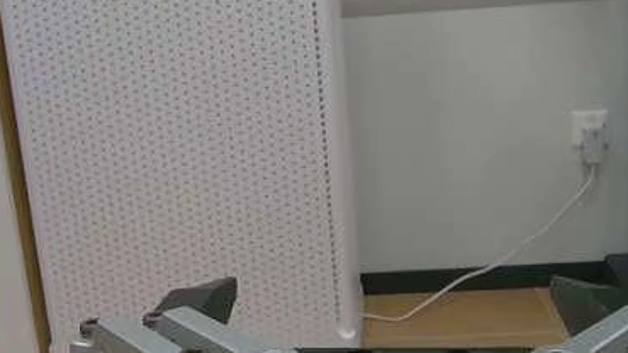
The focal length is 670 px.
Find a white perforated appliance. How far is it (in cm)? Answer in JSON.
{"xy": [163, 68], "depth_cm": 109.2}
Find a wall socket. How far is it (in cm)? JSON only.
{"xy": [591, 133], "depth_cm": 154.5}
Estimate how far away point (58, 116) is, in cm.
111.4
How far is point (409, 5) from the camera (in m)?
1.54
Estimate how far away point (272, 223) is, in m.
1.13
